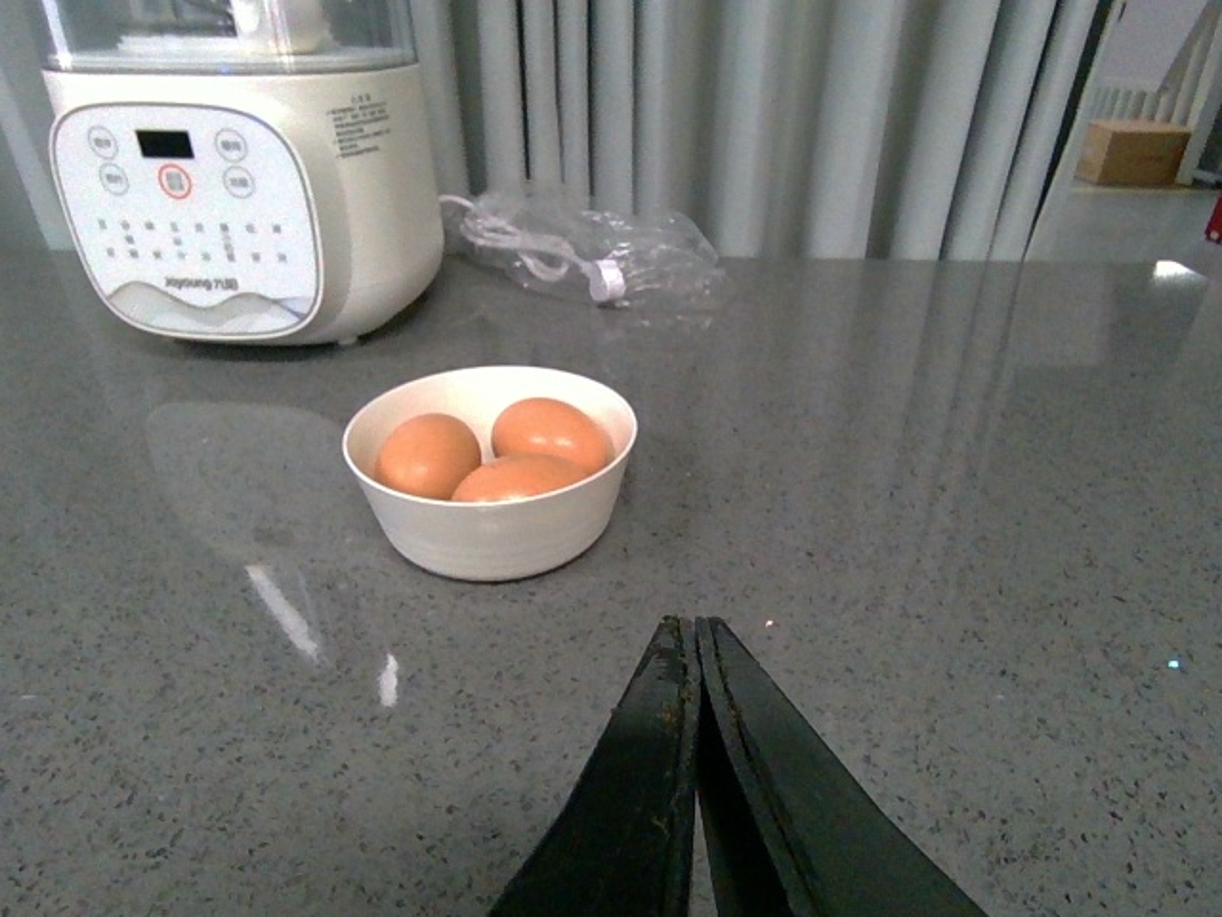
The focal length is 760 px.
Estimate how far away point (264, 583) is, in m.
0.299
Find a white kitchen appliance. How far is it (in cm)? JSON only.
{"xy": [243, 157], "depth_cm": 40.8}
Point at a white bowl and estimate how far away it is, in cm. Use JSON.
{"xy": [510, 539], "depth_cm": 27.8}
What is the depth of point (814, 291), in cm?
62.6
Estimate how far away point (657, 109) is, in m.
0.648
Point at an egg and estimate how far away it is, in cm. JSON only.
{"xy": [537, 425], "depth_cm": 32.8}
